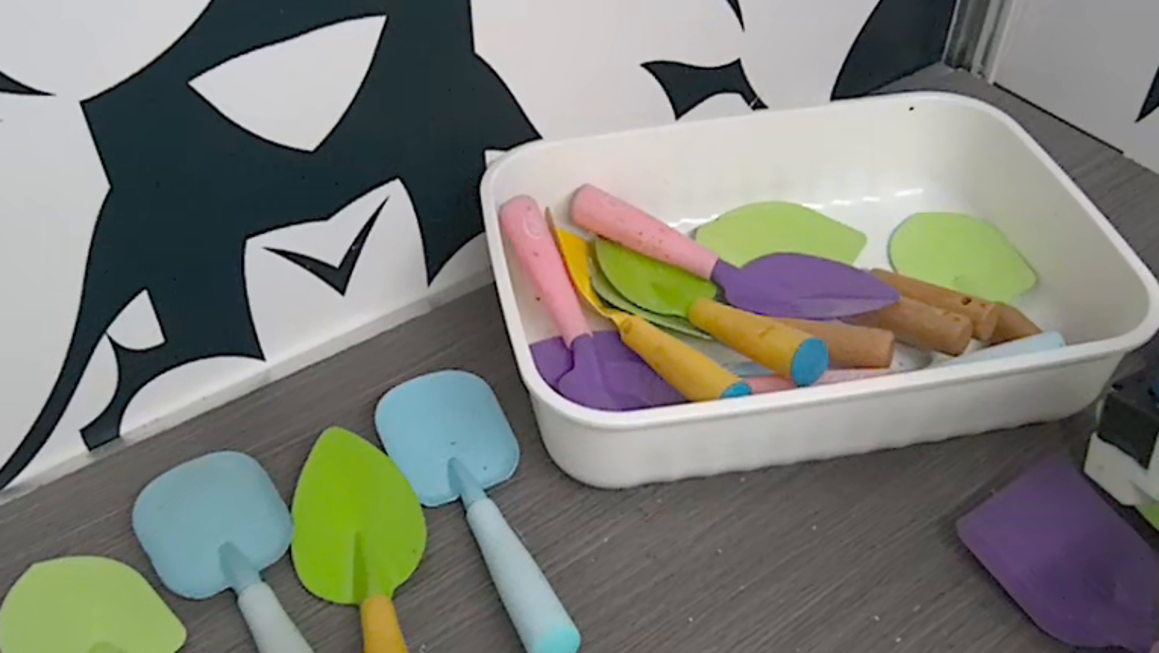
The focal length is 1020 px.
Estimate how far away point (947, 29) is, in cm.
88.7
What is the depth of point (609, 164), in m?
0.67
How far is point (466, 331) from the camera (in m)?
0.66
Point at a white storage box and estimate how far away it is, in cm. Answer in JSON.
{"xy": [918, 154], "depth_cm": 69.6}
